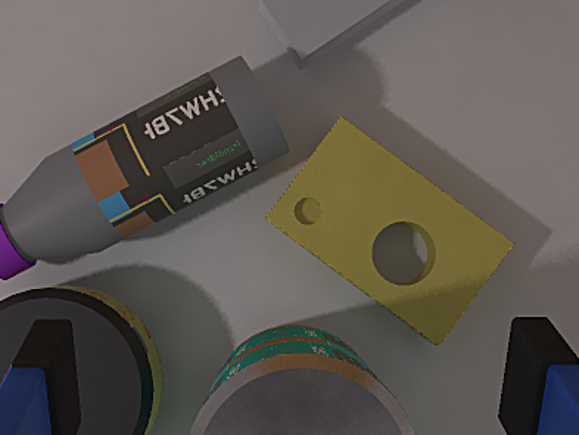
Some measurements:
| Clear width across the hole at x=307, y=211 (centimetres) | 1 cm |
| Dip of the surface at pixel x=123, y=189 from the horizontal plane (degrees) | 20 deg |
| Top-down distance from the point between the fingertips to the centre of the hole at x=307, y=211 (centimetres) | 5 cm |
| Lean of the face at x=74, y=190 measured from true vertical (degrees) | 89 deg |
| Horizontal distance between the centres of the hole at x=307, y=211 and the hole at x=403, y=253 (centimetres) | 4 cm |
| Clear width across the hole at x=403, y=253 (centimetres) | 3 cm |
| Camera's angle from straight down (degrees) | 3 deg |
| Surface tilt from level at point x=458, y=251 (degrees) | 0 deg |
